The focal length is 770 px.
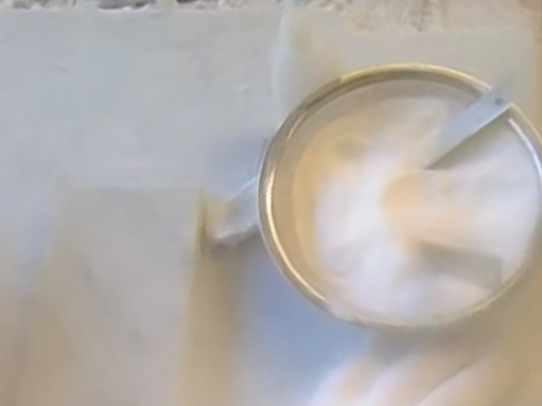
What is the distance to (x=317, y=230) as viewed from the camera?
406 millimetres

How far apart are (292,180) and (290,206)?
0.62 inches

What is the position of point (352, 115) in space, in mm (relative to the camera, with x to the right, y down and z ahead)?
(47, -50, 435)

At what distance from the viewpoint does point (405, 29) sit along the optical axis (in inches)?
19.49

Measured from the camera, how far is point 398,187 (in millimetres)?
414

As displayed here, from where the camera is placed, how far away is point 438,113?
0.427 metres

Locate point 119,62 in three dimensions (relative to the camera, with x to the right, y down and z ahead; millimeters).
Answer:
(-91, -88, 499)

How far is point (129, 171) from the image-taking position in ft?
1.477

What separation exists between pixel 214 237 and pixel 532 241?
17.2 centimetres

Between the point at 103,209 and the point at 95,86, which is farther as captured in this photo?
the point at 95,86

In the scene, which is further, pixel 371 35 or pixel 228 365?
pixel 371 35

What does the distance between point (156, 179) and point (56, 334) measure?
0.099 meters

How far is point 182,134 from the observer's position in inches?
18.23

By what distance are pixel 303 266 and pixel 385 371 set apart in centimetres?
6.8

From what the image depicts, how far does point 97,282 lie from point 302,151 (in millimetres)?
125

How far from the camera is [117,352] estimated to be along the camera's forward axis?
15.75 inches

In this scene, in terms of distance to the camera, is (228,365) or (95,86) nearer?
(228,365)

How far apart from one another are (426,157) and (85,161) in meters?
0.192

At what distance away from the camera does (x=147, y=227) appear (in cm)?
43.0

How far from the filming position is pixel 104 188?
44.2cm

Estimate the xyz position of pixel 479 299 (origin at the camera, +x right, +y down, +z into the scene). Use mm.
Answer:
(104, 48, 372)
